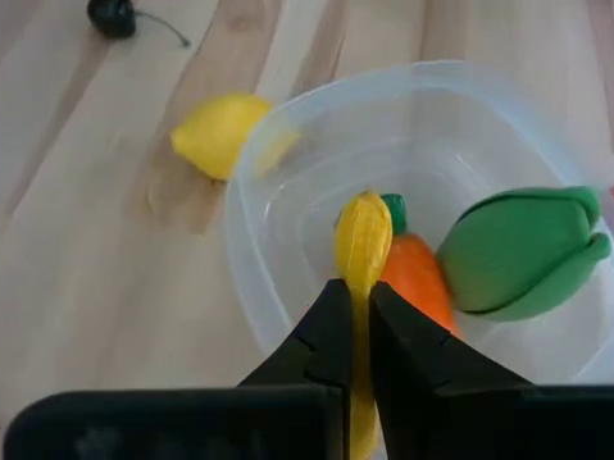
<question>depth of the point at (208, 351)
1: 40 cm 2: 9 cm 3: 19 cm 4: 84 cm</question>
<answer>3</answer>
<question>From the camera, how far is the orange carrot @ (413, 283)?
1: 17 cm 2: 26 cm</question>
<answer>1</answer>
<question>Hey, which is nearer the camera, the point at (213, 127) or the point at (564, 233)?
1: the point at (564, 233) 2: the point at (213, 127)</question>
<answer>1</answer>
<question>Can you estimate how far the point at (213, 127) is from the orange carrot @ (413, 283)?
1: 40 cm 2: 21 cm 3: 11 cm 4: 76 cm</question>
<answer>3</answer>
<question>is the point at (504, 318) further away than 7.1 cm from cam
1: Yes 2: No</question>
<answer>1</answer>
